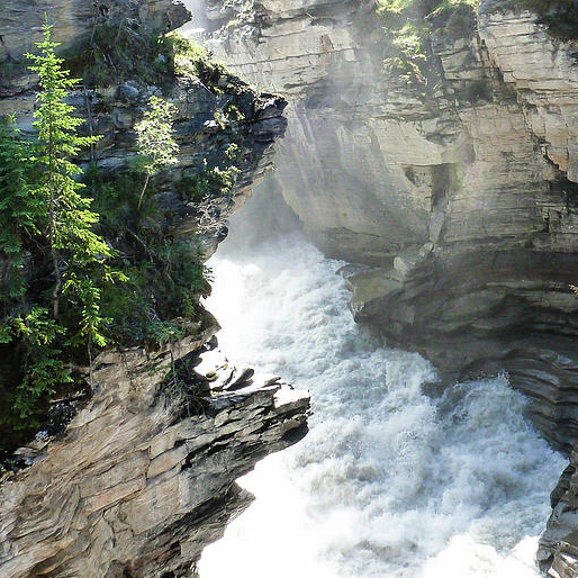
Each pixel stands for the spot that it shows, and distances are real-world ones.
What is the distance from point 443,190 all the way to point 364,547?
13.8 metres

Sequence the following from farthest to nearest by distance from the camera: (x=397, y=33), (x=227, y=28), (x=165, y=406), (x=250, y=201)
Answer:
(x=250, y=201) → (x=227, y=28) → (x=397, y=33) → (x=165, y=406)

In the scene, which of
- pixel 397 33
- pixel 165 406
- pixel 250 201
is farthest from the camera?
pixel 250 201

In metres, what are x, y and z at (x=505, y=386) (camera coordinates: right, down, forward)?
(8.44, 3.68, 24.45)

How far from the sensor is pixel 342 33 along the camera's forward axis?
25.3 meters

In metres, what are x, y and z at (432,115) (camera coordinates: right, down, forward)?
(5.70, -6.93, 23.46)

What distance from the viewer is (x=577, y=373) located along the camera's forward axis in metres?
22.7

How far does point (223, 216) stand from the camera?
56.0 ft

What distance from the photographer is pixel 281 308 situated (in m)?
29.3

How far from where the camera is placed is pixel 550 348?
23887mm

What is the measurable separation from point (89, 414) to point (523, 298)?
713 inches

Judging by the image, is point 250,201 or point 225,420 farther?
point 250,201

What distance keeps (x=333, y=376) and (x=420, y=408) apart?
3.68m

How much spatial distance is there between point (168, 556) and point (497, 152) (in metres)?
17.8

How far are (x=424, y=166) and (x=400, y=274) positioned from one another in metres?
4.67

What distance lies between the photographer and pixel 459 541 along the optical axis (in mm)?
19554

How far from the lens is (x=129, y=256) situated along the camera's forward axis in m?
14.6

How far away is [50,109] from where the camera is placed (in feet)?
36.8

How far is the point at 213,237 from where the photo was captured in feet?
55.8

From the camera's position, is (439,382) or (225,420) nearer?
(225,420)

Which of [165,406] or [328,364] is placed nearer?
[165,406]

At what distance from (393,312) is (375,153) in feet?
23.0

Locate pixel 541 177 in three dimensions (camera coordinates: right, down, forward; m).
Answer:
(9.67, -4.33, 22.97)
